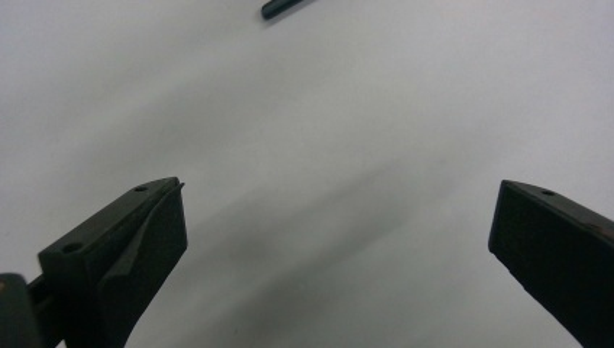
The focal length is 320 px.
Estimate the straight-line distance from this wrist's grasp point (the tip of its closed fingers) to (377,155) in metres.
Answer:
0.025

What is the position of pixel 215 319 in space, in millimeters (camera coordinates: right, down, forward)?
(-35, 56, 120)

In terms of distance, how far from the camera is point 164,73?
0.115 meters

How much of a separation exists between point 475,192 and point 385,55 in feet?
0.214

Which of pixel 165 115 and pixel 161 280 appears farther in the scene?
pixel 165 115

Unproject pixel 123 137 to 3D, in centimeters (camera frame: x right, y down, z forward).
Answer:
(-6.7, -1.4, 11.5)

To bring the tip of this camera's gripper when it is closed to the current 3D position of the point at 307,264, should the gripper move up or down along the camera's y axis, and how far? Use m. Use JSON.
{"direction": "down", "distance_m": 0.027}

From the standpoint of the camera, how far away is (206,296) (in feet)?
0.390

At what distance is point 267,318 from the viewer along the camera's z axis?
0.122 m

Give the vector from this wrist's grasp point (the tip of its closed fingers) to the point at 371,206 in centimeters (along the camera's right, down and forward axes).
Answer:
(1.6, 0.5, 1.0)

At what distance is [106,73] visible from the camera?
4.48 inches

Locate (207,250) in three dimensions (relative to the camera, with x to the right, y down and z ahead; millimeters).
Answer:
(-38, 29, 118)

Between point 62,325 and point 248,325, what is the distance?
0.076 meters

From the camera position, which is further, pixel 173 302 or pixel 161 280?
pixel 173 302

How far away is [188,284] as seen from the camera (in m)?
0.118

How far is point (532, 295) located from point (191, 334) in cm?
11.2

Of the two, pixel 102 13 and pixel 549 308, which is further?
pixel 102 13

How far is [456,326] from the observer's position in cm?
12.8

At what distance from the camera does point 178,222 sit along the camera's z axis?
3.34 inches

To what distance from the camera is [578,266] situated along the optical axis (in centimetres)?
6.5

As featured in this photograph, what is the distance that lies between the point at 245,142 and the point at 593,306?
0.105m

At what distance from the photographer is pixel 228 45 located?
0.117m

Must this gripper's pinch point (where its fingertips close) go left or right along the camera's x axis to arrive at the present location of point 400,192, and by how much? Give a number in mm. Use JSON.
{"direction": "right", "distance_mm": 27}

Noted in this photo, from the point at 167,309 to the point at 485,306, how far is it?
0.417ft

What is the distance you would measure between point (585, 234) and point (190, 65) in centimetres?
12.5
